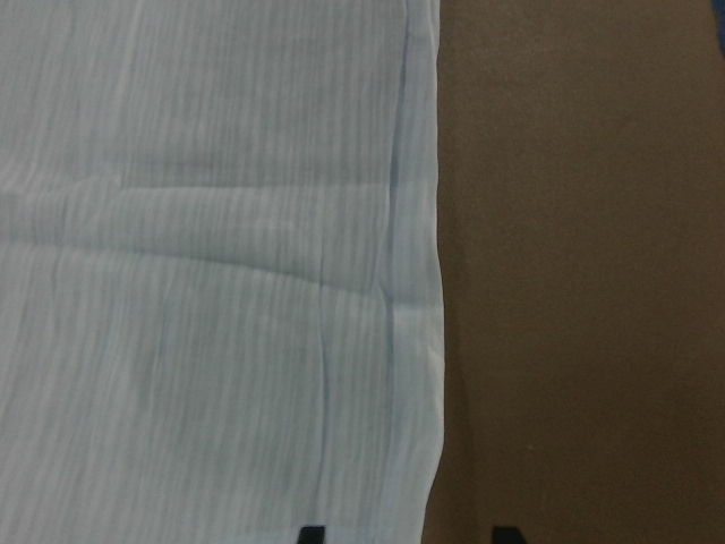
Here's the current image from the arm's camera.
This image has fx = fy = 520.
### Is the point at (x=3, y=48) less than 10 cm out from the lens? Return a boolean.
false

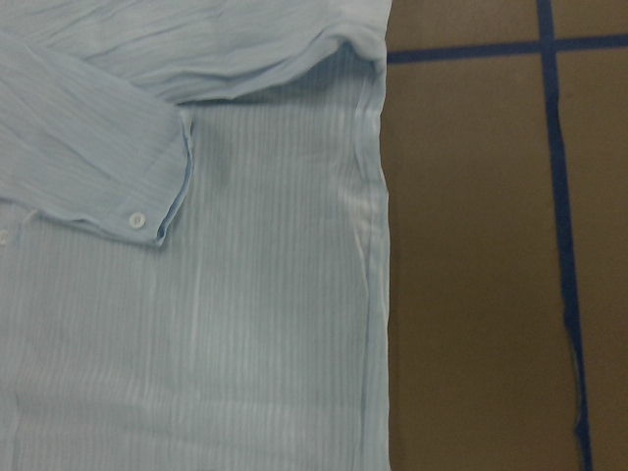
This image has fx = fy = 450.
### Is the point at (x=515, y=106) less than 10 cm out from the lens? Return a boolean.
false

